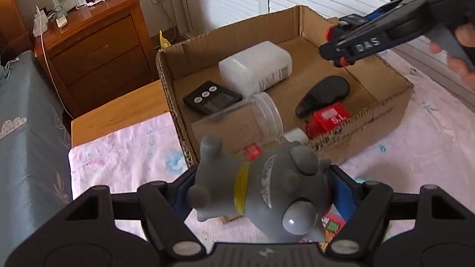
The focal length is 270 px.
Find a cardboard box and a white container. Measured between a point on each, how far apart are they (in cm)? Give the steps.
Cardboard box: at (368, 82), depth ~ 34.7 cm
White container: at (258, 67), depth ~ 34.6 cm
Gap in the image plane ~ 15.0 cm
Depth gap = 34.7 - 34.6 = 0.1 cm
Total distance = sqrt(gap in the image plane**2 + depth gap**2) = sqrt(15.0**2 + 0.1**2) = 15.0 cm
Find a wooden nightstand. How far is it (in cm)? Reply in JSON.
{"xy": [101, 56], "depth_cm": 93.1}
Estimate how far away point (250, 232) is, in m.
0.250
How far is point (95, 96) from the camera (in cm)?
100.2
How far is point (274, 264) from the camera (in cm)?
5.4
